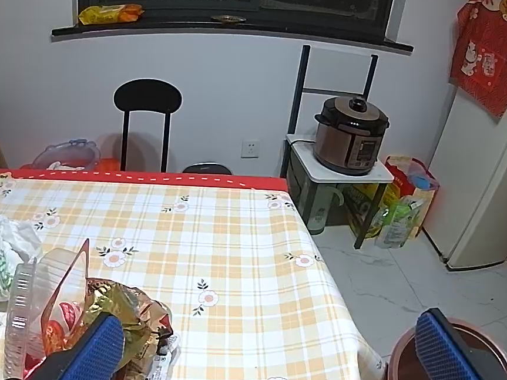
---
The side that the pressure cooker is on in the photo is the right.
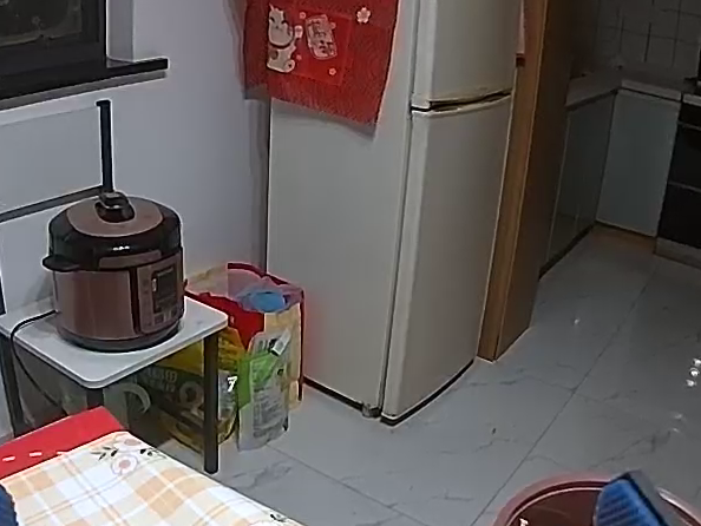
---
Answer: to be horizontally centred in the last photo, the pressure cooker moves right.
